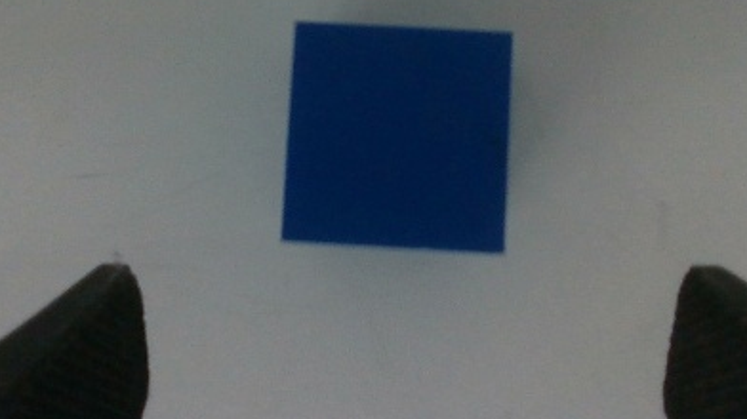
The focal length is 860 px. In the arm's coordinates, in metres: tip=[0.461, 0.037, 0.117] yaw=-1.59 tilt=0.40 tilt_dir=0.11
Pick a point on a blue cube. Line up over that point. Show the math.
Blue cube: pixel (397, 136)
Spot straight below the gripper: (406, 263)
Error right in the picture ≈ -0.003 m
Error up in the picture ≈ 0.027 m
Picture right, in the arm's axes = (cos(yaw), sin(yaw)) = (cos(-1.59), sin(-1.59)) = (-0.019, -1.000)
Picture up, in the arm's axes = (-sin(yaw), cos(yaw)) = (1.000, -0.019)
Move = error right * picture right + error up * picture up = -0.003 * (-0.019, -1.000) + 0.027 * (1.000, -0.019) = (0.027, 0.002) m
Goal = tip + move = (0.461, 0.037) + (0.027, 0.002) = (0.488, 0.039) m
Length of the move = sqrt(0.027^2 + 0.002^2) = 0.027 m
Lined up already (within 0.02 m)? 0.027 >= 0.02, so no
